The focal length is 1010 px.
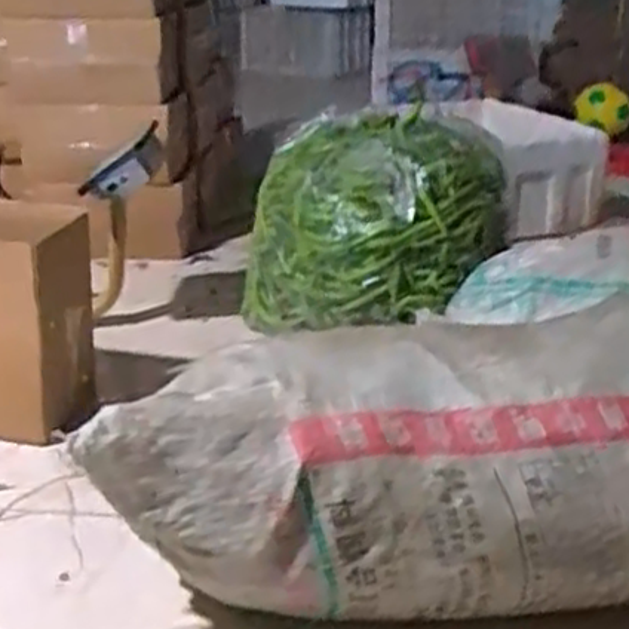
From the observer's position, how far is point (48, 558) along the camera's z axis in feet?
4.210

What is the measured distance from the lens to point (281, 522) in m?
1.031

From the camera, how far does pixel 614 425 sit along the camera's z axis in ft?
3.561

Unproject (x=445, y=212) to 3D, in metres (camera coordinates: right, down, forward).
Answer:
(0.236, -0.182, 1.799)

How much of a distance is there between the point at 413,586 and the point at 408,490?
11.4 cm

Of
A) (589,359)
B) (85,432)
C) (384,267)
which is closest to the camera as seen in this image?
(85,432)

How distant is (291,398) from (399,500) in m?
0.157

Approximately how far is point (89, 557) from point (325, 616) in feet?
1.079

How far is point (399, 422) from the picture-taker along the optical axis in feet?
3.547

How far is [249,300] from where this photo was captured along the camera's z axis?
79.24 inches

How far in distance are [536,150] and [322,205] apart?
91.9cm

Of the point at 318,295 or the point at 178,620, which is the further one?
the point at 318,295

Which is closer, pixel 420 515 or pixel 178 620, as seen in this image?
pixel 420 515

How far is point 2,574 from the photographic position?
1.281m

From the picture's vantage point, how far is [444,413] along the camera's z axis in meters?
1.090

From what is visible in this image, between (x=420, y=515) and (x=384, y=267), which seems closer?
(x=420, y=515)

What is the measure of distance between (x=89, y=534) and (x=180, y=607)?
17.3 centimetres

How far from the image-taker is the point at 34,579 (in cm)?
125.7

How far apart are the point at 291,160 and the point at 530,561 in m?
1.003

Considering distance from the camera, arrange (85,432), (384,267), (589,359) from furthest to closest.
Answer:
(384,267), (589,359), (85,432)

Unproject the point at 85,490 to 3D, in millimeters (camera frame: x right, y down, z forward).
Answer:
(-316, 242, 1400)

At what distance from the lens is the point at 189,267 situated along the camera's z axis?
2.385 m

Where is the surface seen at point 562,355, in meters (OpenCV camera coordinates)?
(0.291, 0.047, 1.185)
